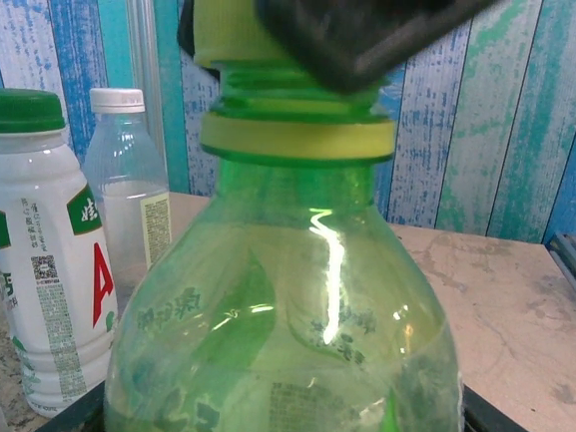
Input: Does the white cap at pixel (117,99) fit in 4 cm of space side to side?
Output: yes
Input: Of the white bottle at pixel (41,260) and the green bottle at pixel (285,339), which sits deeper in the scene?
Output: white bottle
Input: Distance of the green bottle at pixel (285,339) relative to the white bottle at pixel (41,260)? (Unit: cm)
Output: 20.3
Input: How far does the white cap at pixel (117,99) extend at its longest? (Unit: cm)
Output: 3.9
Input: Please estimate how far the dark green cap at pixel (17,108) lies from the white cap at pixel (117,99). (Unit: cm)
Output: 11.1
